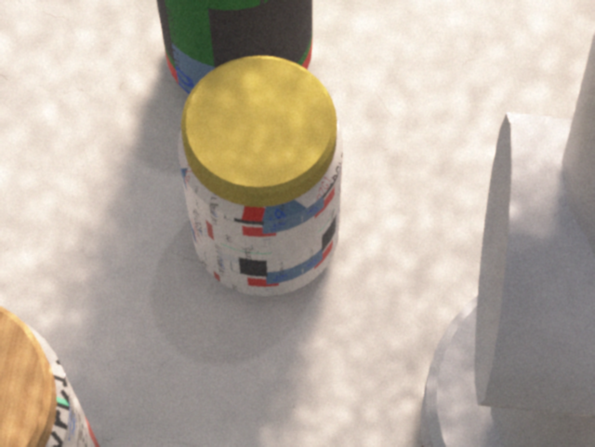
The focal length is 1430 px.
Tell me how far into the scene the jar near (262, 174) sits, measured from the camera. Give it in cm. About 52.2 centimeters.
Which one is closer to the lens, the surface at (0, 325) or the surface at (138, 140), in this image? The surface at (0, 325).
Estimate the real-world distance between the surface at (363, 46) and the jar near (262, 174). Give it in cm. About 16.1 centimeters.
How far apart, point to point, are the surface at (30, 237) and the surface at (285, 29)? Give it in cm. About 14.4 centimeters.
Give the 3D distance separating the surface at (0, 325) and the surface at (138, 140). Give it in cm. About 18.6 centimeters.
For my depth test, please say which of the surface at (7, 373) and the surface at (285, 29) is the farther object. The surface at (285, 29).
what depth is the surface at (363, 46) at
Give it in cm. About 66.3 centimeters.
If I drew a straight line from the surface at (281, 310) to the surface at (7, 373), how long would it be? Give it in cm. About 16.7 centimeters.
